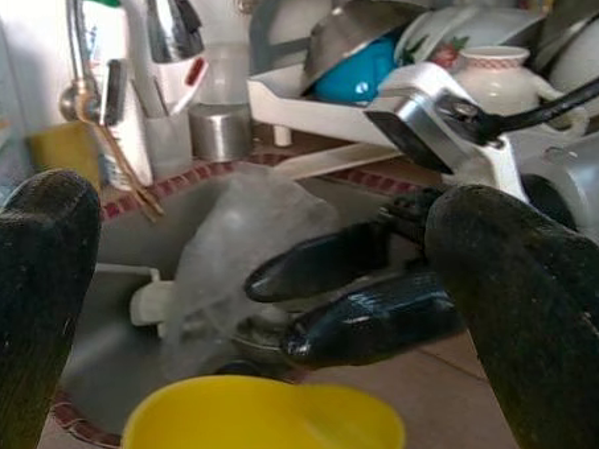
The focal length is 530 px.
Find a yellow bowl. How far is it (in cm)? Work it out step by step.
Location: (258, 432)
Endpoints: (126, 428), (403, 428)
Span in the image = 403 - 126 = 277 px
Actual span ≈ 11.1 cm
Distance from the camera = focal length × actual span / span in the image = 530 × 11.1 / 277 = 21.2 cm
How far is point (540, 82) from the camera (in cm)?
51.6
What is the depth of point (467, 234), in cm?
8.9
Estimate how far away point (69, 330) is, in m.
0.087
